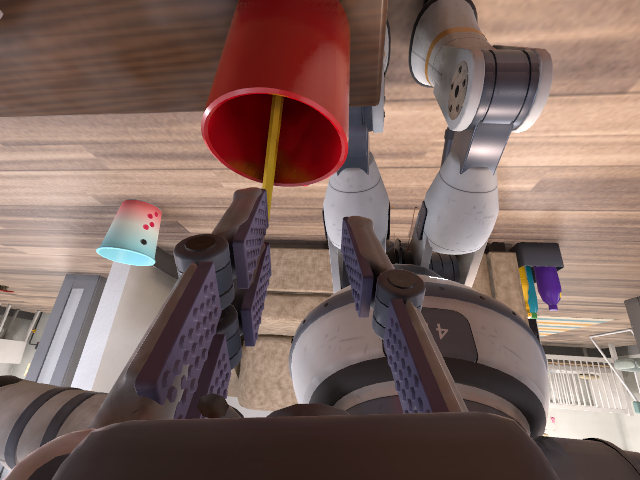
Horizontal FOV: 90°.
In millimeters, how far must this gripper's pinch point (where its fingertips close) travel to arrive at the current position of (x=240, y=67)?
116

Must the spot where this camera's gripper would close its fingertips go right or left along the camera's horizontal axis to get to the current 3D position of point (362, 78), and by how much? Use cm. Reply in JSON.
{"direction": "right", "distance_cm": 4.4}

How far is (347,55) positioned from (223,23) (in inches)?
4.15

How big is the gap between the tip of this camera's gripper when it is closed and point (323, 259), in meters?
1.595

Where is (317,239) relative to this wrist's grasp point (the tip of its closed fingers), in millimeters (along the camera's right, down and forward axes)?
(-8, -9, 1669)

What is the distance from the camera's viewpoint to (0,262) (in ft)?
9.015

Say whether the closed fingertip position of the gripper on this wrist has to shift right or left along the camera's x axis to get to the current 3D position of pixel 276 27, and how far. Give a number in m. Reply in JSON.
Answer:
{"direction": "left", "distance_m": 0.019}

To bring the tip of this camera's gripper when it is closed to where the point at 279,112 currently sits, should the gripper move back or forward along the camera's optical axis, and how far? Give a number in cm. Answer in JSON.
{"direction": "forward", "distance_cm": 9.7}

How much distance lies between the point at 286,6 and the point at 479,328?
0.336 metres

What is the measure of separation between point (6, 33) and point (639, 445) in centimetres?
684.0

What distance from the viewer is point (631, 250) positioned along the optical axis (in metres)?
1.647

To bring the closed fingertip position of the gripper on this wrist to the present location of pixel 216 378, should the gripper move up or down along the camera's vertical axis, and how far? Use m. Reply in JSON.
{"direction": "down", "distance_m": 0.032}

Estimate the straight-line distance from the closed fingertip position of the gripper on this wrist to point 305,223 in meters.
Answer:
1.493

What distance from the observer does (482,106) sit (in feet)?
1.210

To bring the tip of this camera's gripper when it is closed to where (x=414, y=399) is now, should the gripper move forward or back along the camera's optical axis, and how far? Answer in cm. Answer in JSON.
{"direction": "back", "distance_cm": 6.0}

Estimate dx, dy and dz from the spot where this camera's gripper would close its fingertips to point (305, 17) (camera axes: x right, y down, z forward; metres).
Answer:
(-0.003, -0.140, 0.061)

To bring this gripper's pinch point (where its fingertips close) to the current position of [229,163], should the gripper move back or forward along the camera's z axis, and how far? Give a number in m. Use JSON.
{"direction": "forward", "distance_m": 0.098}

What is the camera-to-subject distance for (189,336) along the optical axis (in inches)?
2.62

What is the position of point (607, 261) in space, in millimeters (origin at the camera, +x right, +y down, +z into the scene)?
(1621, 121, 1802)

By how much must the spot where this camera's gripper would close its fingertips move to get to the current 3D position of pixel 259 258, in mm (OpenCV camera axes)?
(-20, 2, 3)
